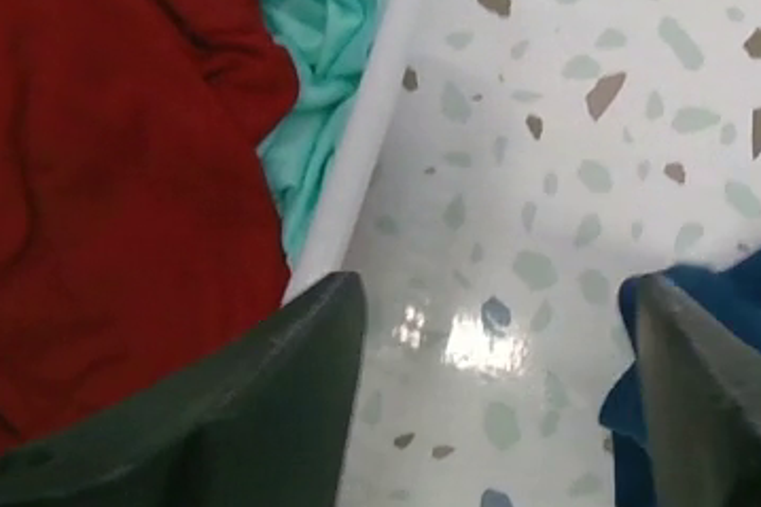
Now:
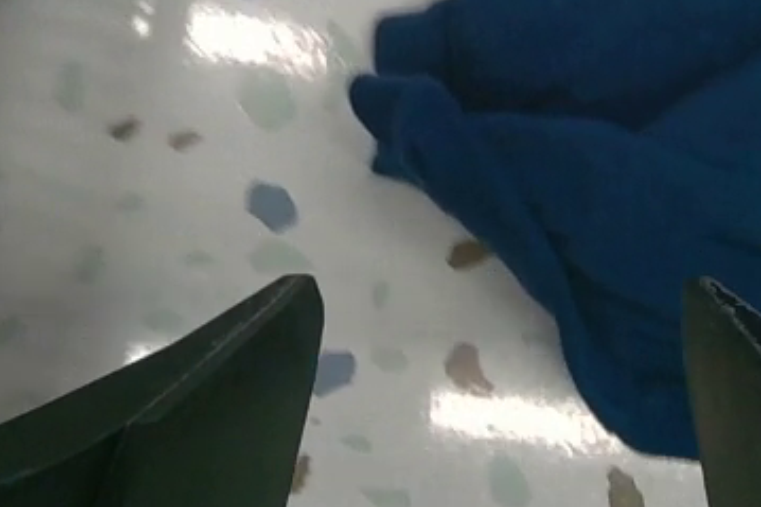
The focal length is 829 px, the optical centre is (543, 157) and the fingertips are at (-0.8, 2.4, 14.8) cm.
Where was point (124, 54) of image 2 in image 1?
[409, 387]
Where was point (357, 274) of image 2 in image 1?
out of view
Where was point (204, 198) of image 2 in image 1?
[449, 497]
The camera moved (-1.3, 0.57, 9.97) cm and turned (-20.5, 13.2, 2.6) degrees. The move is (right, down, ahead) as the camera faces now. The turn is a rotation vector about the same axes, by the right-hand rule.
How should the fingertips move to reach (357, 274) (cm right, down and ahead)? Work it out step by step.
Match in image 1: out of view, so can't triangulate
Depth by eye ~ 24.3 cm
Right of the camera = (x - centre x) * depth / focal length = (357 - 543) * 24.3 / 829 = -5.5 cm
Down from the camera = (y - centre y) * depth / focal length = (274 - 157) * 24.3 / 829 = 3.4 cm
From the fingertips = (right, down, depth) - fingertips = (-5.5, 3.4, 24.3) - (-0.8, 2.4, 14.8) = (-4.7, 1.0, 9.5) cm
Between the fingers? no
